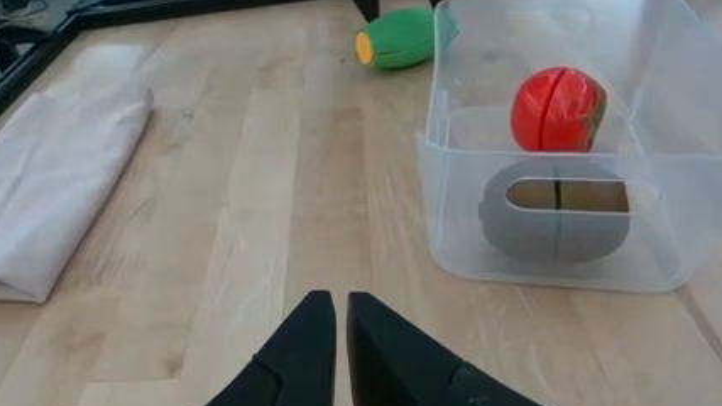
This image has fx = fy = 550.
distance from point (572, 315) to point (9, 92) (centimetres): 54.3
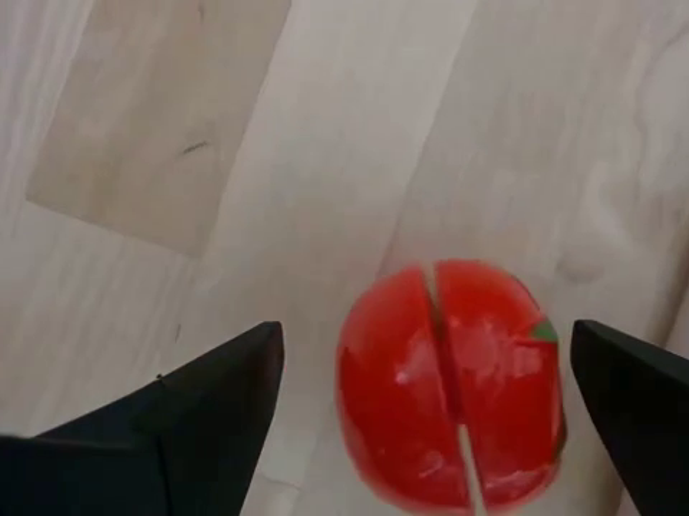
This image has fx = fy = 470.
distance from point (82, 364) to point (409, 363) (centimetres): 9.4
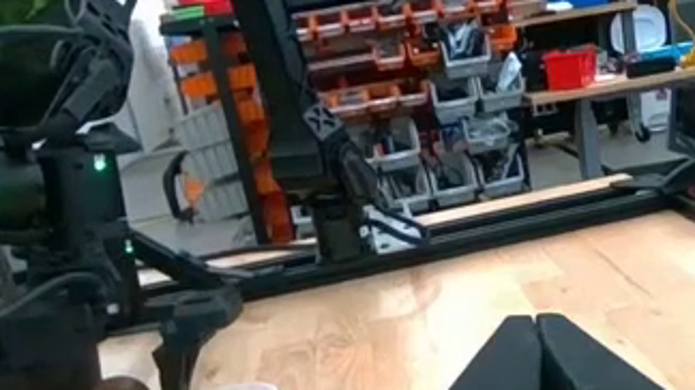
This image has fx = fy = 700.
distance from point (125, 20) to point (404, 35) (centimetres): 173.9
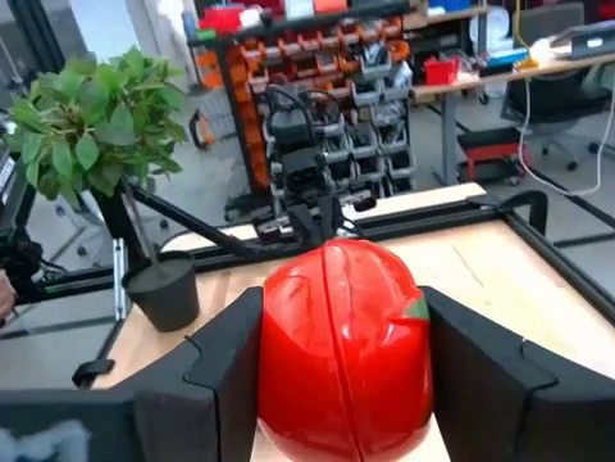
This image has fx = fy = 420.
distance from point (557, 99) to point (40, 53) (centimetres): 279.8
